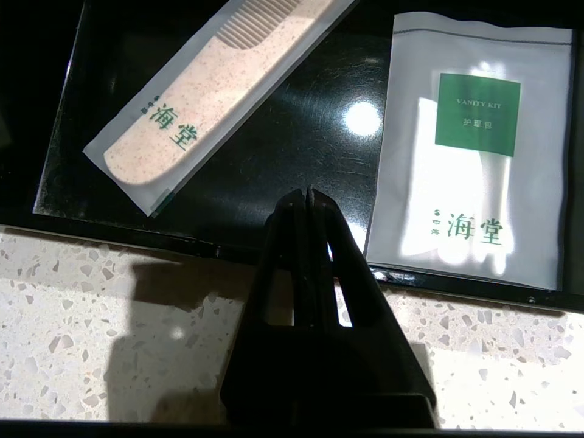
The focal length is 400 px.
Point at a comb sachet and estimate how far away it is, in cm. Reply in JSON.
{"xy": [200, 104], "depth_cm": 15.5}
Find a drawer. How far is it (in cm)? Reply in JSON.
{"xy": [309, 140], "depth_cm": 15.5}
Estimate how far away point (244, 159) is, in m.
0.156
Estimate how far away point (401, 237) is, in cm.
14.0
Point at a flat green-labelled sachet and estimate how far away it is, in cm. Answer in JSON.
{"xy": [469, 151], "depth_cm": 14.2}
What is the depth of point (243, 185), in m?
0.155
